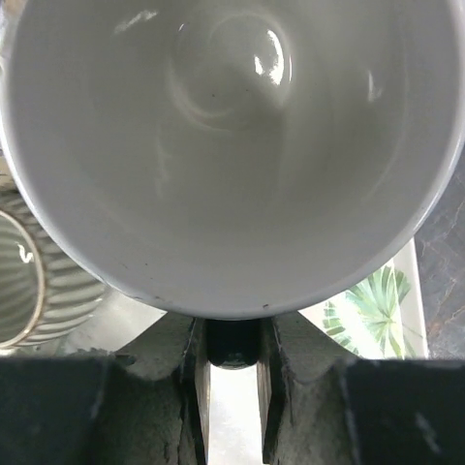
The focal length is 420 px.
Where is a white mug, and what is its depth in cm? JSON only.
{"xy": [237, 178], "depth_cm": 11.6}
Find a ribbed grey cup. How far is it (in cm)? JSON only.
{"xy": [17, 294], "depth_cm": 30.3}
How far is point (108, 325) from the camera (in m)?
0.32
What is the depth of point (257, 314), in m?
0.08
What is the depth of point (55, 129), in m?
0.09
